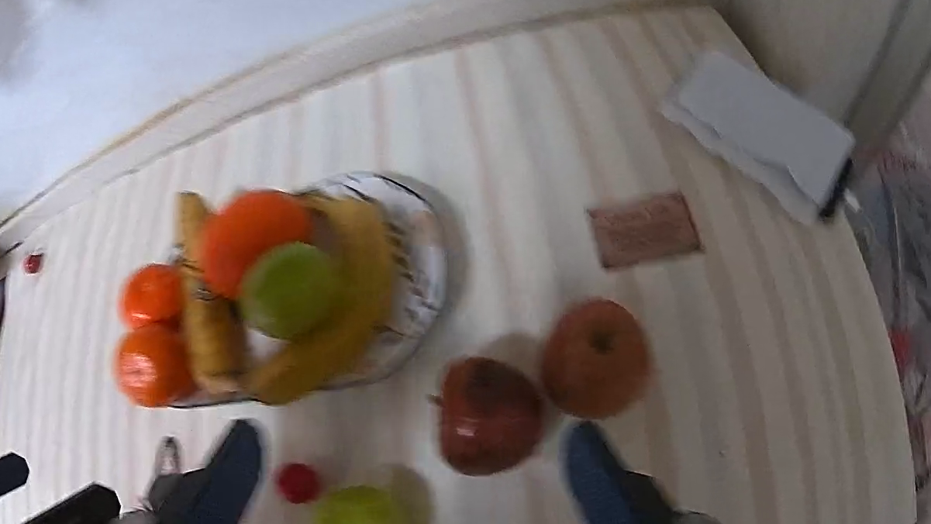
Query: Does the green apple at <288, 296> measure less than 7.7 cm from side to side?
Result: Yes.
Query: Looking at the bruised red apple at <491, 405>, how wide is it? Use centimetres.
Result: Something like 5.2 cm.
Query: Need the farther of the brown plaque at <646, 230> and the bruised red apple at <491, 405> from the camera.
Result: The brown plaque is farther.
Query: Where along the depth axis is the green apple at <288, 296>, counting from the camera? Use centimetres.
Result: Depth: 26.2 cm.
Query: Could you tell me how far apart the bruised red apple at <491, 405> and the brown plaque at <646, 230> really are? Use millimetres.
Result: roughly 163 mm
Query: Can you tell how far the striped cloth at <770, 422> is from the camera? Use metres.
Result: That's 0.224 m.
